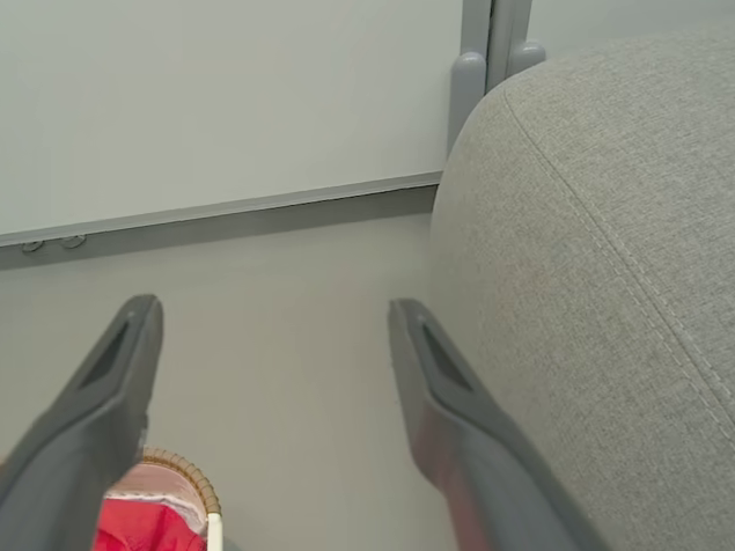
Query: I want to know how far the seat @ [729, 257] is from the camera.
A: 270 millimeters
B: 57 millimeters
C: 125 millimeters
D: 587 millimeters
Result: A
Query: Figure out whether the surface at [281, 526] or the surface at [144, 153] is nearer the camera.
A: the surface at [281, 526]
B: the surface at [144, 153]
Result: A
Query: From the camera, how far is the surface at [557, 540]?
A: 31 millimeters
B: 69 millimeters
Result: B
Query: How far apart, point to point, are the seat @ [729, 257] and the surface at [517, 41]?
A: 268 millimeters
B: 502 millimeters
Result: B
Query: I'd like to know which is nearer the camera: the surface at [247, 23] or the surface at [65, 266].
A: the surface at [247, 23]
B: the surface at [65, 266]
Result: A
